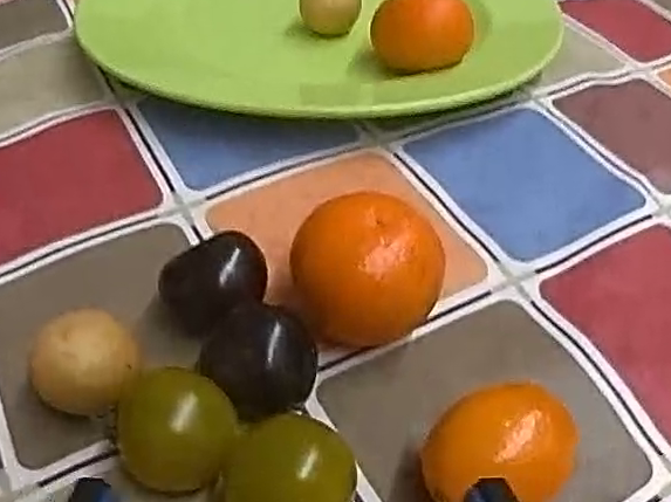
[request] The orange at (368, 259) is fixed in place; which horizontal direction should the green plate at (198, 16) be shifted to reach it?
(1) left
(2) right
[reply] 2
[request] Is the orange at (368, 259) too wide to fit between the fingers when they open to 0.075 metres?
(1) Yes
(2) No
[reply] 2
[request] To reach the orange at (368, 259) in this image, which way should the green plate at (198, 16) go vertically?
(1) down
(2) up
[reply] 1
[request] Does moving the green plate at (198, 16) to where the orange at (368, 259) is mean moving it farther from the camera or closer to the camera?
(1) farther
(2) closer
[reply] 2
